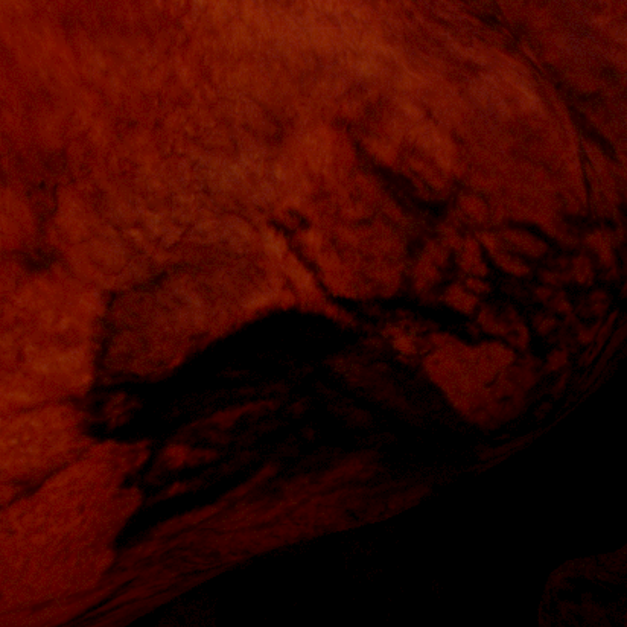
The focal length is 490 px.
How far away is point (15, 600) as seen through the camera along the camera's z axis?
8.03 feet

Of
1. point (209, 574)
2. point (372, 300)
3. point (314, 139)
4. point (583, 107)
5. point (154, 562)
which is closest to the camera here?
point (314, 139)

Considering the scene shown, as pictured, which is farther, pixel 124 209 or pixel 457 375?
pixel 457 375

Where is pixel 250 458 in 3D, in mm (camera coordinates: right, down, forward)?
(-413, 955, 3060)

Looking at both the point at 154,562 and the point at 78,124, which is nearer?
the point at 78,124

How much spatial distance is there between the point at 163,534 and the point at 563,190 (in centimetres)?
342

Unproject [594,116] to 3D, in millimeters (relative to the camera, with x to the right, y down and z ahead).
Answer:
(1994, -1370, 3808)

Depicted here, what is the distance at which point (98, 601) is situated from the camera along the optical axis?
3175 millimetres

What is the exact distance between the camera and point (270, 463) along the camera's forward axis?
3.17 metres

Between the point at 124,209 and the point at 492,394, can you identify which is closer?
the point at 124,209

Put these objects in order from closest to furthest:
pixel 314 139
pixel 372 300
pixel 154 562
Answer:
1. pixel 314 139
2. pixel 372 300
3. pixel 154 562

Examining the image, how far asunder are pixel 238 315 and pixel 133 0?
134cm

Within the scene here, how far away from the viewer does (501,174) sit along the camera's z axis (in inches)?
124

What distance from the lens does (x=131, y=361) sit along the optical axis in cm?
227

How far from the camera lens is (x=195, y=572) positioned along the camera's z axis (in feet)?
13.2

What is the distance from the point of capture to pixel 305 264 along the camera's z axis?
2678 mm

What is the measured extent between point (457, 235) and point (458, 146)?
1.64 ft

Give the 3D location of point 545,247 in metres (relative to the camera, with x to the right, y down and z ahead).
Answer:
(1.54, -0.41, 3.42)

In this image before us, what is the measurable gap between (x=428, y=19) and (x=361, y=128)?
2.68 ft

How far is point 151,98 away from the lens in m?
1.91

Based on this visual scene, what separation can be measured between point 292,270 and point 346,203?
0.45 metres

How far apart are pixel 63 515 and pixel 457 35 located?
3399 millimetres

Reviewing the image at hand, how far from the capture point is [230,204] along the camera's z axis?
2292 millimetres
